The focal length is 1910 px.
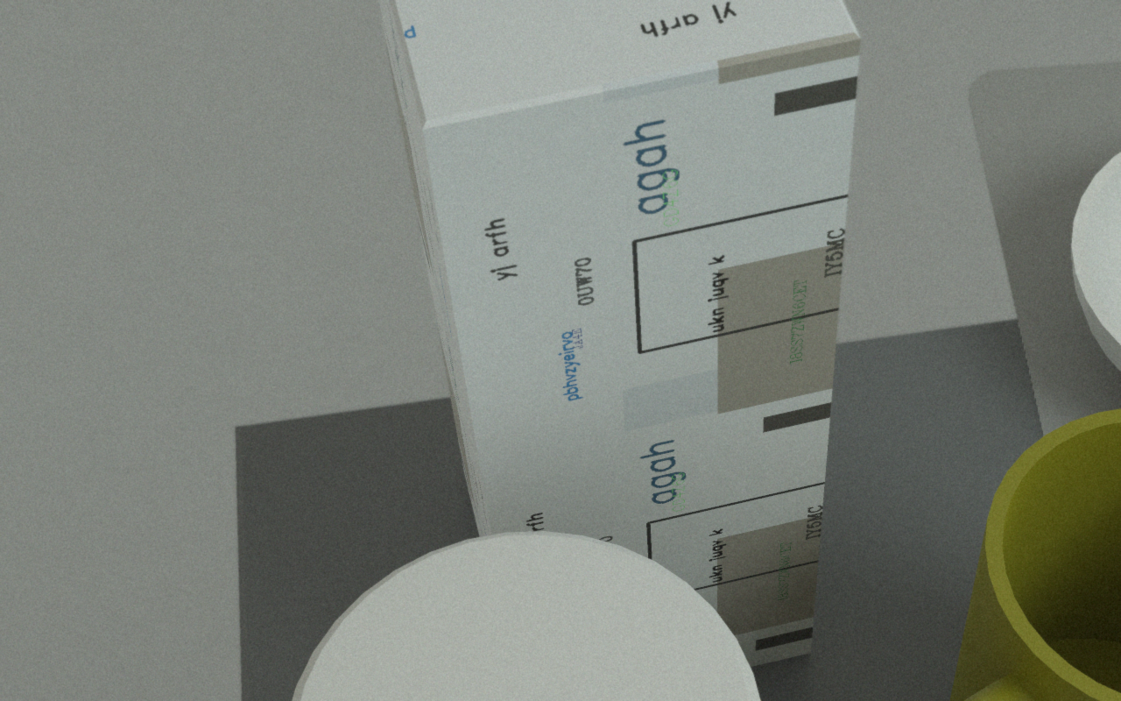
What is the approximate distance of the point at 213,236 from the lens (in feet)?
5.840

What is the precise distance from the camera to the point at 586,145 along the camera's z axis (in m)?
0.284

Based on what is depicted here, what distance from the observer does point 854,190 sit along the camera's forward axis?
1.764 m

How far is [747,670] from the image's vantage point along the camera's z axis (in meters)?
0.307

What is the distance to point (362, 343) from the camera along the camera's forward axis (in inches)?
66.53

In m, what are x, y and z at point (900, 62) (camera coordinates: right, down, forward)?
(0.331, -0.280, 1.863)

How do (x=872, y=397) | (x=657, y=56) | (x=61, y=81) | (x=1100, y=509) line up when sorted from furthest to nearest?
(x=61, y=81) > (x=872, y=397) > (x=1100, y=509) > (x=657, y=56)

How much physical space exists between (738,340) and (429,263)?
0.075 metres

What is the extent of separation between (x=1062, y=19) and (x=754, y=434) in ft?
5.364

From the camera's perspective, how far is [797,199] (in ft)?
0.999

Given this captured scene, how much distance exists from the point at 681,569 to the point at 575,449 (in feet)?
0.173

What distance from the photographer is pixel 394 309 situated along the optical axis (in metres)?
1.712

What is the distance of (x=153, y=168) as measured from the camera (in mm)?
1839

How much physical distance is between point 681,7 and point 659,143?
20 mm

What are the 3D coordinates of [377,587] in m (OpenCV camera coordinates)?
(-0.031, 0.040, 0.320)

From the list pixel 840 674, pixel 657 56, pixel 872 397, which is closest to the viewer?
pixel 657 56

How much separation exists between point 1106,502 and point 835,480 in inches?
3.47

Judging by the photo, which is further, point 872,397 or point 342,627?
point 872,397

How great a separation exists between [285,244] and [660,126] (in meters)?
1.509

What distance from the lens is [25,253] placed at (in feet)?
5.844

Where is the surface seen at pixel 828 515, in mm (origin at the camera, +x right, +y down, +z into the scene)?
(63, 39, 447)

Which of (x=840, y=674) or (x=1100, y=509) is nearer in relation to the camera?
(x=1100, y=509)

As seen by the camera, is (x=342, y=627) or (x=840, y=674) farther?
(x=840, y=674)
